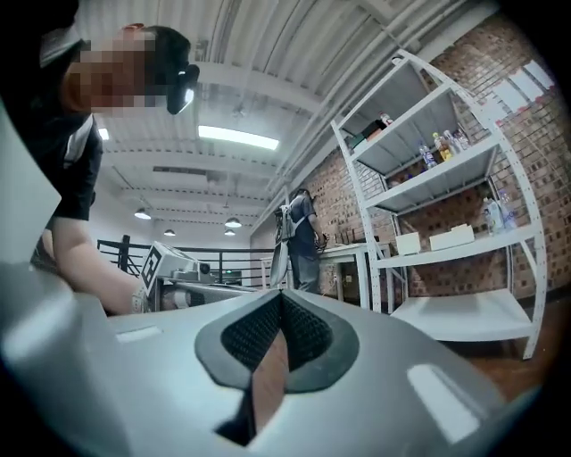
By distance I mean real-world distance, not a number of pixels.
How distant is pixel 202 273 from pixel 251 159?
319.7 centimetres

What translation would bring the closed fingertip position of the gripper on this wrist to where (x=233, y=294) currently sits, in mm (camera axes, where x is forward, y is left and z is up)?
(31, 50, -23)

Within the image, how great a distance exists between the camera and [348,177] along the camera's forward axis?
1784 mm

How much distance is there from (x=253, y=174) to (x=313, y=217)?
2.291 meters

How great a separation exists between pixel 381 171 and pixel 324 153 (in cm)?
138.7

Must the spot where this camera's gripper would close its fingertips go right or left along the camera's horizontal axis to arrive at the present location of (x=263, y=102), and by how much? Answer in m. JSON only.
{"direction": "left", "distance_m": 0.306}

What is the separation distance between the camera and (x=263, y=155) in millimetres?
2817

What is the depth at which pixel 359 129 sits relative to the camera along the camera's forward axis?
1130mm

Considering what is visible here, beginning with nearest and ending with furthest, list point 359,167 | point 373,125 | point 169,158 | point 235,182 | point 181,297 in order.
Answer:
point 181,297
point 373,125
point 359,167
point 169,158
point 235,182

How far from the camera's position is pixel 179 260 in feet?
0.622

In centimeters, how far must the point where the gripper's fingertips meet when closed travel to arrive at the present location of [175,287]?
16.6

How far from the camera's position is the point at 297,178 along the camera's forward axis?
10.502 feet

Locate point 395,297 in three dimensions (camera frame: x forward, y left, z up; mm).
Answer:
(1048, -1131, -726)

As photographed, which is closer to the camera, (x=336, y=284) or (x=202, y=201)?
(x=336, y=284)

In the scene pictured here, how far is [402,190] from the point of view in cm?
63.5

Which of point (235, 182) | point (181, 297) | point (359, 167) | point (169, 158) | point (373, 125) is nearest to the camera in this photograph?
point (181, 297)

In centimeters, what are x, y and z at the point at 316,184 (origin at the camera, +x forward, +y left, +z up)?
(249.3, -61.3, 80.6)

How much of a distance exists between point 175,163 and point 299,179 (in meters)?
2.778

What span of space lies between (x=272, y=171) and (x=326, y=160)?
56.06 inches

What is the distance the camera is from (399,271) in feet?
3.388

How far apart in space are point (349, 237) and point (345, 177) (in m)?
0.892

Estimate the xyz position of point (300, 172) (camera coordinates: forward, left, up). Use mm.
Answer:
(3099, -381, 1284)

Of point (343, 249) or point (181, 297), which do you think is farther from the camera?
point (343, 249)

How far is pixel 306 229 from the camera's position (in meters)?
1.279

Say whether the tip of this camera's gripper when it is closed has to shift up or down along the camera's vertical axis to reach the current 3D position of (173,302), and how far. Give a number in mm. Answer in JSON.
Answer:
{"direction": "down", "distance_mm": 57}

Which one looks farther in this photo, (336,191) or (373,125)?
(336,191)

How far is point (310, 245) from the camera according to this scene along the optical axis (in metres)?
1.259
